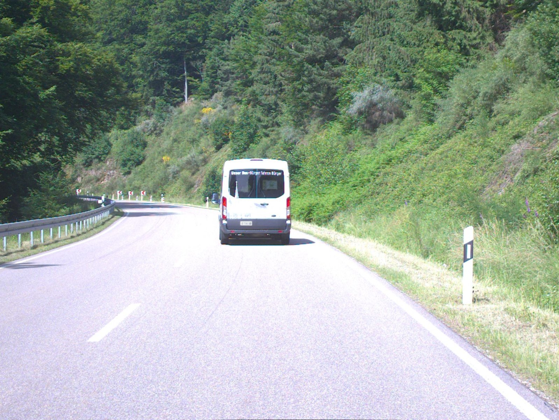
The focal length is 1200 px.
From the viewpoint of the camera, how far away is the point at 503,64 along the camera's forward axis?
176ft

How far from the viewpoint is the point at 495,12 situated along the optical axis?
215 feet

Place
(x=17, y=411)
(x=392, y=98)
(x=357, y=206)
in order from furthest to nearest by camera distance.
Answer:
(x=392, y=98), (x=357, y=206), (x=17, y=411)

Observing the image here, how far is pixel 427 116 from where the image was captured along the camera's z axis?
6475 cm

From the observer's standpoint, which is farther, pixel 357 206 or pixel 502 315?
pixel 357 206

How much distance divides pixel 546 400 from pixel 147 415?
9.68 feet

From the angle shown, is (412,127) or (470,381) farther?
(412,127)

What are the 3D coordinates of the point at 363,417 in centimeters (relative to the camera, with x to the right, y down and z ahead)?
(58, 141, 819)

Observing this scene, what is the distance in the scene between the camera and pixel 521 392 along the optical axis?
9192 mm

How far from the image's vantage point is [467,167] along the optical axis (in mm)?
43726

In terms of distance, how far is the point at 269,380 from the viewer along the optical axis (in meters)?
9.73

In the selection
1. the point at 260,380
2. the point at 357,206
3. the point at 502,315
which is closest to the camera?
the point at 260,380

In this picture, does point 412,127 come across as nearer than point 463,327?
No

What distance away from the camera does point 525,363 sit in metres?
10.7

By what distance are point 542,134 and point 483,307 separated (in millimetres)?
19973

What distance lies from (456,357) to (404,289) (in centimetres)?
757

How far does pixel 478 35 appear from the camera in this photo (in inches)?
2549

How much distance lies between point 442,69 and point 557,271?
44706 mm

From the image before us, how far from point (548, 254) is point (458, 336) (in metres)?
7.98

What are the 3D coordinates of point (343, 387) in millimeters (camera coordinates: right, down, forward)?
(506, 1391, 9433)

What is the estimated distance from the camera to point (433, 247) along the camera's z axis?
30522 mm

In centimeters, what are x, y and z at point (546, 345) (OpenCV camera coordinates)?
(262, 133, 1173)

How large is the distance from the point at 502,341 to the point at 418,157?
44.9 metres
